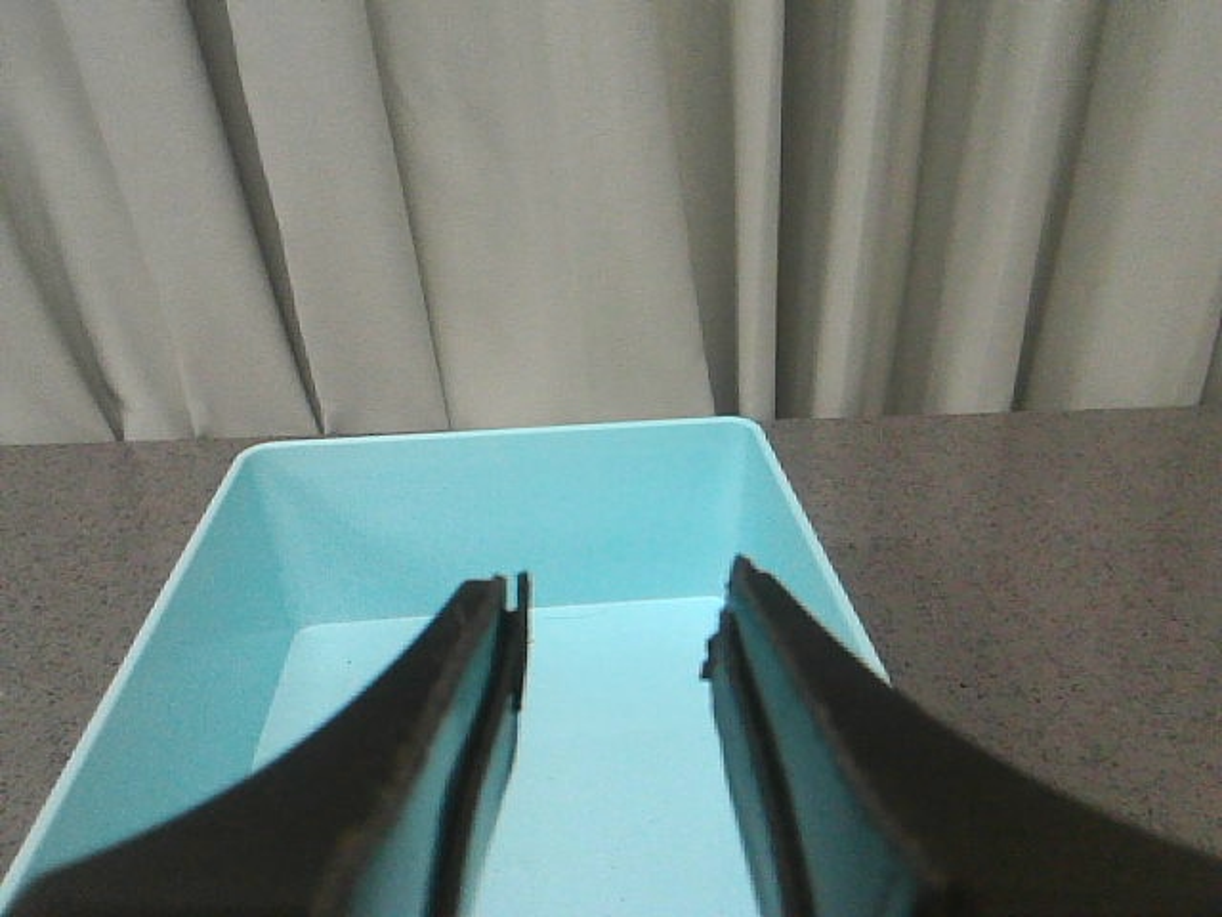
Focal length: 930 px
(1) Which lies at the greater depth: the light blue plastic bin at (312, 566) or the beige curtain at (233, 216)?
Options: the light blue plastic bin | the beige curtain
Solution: the beige curtain
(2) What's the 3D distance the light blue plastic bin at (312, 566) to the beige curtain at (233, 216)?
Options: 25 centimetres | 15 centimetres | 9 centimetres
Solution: 25 centimetres
